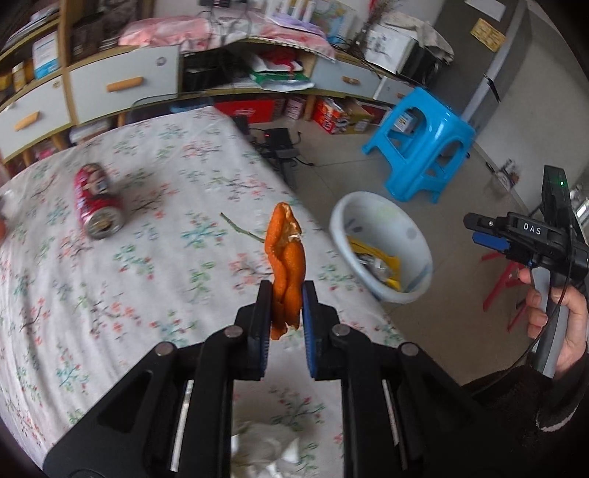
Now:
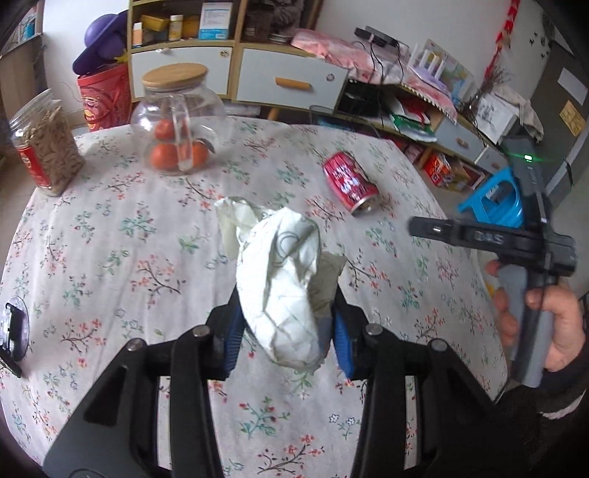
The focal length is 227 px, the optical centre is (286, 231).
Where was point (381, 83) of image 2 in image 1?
[222, 44]
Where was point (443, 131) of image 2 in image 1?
[322, 73]
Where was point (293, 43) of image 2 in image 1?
[120, 42]
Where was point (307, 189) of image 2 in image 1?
[66, 224]
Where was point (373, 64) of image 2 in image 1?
[210, 28]
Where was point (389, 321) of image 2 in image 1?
hidden
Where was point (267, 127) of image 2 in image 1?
[54, 163]
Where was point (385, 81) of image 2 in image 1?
[227, 41]
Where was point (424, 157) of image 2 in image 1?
[309, 107]
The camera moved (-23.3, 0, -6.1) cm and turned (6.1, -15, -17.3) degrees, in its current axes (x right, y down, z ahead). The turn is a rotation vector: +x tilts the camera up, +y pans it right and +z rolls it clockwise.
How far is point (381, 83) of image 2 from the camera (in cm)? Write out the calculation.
Match in image 1: (222, 44)
Lens distortion: too large to triangulate
Depth ~ 65.7 cm
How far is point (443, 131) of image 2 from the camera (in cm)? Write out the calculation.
Match in image 1: (322, 73)
Lens distortion: too large to triangulate
Depth ~ 84.1 cm
